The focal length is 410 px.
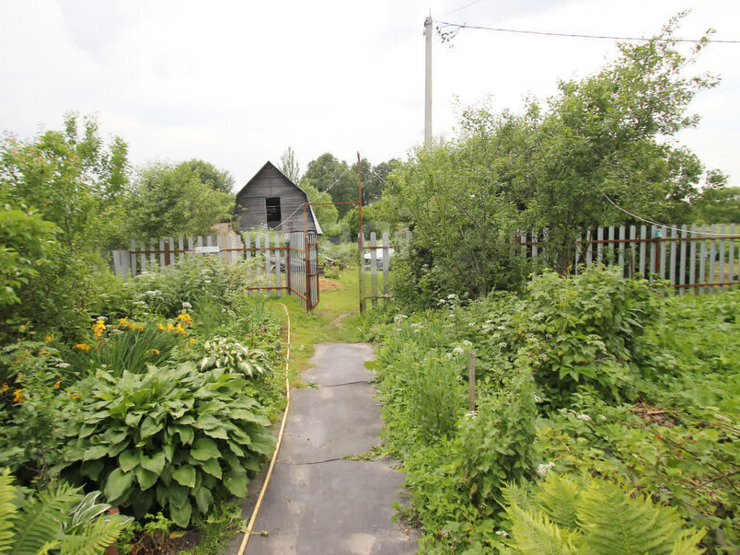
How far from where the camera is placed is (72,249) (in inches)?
125

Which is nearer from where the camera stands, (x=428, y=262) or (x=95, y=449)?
(x=95, y=449)

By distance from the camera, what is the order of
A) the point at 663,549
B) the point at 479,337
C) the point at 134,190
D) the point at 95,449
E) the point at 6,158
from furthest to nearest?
the point at 134,190
the point at 479,337
the point at 6,158
the point at 95,449
the point at 663,549

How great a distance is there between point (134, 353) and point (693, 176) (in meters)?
11.7

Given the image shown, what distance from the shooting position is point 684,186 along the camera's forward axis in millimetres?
9932

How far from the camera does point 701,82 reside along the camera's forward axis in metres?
6.64

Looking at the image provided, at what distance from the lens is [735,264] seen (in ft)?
28.2

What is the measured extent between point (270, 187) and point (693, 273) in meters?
18.5

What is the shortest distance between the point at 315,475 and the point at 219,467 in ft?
2.62

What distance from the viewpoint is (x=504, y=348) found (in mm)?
4414

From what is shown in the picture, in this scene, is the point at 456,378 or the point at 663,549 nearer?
the point at 663,549

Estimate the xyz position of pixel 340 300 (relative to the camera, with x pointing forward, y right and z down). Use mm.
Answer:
(10439, -800, 592)

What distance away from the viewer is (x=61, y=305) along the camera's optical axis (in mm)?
3044

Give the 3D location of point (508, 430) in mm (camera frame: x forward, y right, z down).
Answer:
(2378, 768, 860)

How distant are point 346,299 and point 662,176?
7003 mm

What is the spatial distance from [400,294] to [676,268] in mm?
5530

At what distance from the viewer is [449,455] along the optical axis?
2.97 meters

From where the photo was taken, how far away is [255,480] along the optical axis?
3008 mm

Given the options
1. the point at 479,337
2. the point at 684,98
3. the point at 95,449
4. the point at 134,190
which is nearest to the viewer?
the point at 95,449

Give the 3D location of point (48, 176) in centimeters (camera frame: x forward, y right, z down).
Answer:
(298, -251, -79)

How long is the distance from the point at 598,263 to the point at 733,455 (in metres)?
2.86

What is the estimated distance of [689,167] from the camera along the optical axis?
9.26m

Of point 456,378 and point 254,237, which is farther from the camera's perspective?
point 254,237
